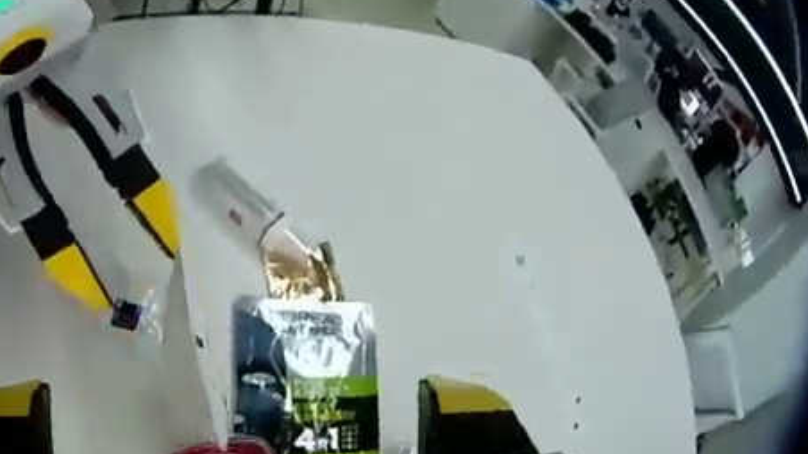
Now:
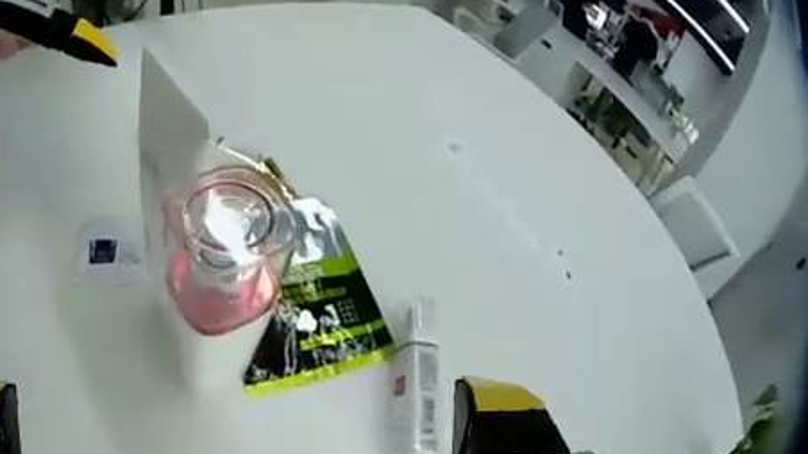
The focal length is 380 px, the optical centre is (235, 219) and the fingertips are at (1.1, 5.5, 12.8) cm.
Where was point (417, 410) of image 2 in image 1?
out of view
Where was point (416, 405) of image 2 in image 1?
out of view
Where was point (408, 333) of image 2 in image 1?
out of view
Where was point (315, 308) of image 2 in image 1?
[319, 428]
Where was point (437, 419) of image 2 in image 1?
out of view
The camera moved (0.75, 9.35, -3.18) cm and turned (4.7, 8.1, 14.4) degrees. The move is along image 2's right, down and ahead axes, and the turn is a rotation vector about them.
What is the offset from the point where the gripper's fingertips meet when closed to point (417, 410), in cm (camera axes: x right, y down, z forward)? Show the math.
Same point in image 1: out of view, so can't triangulate
Depth by eye: about 20.6 cm
Right of the camera: about 12.0 cm
Down from the camera: about 12.6 cm
Offset = (right, down, depth) - fingertips = (12.0, 12.6, 20.6) - (1.1, 5.5, 12.8) = (10.9, 7.1, 7.8) cm
Would the fingertips close on that exact spot? no
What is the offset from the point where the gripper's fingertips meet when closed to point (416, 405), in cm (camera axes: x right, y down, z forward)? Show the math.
Same point in image 1: out of view, so can't triangulate
Depth by eye: about 20.8 cm
Right of the camera: about 12.0 cm
Down from the camera: about 12.3 cm
Offset = (right, down, depth) - fingertips = (12.0, 12.3, 20.8) - (1.1, 5.5, 12.8) = (10.9, 6.8, 8.0) cm
Would the fingertips close on that exact spot? no
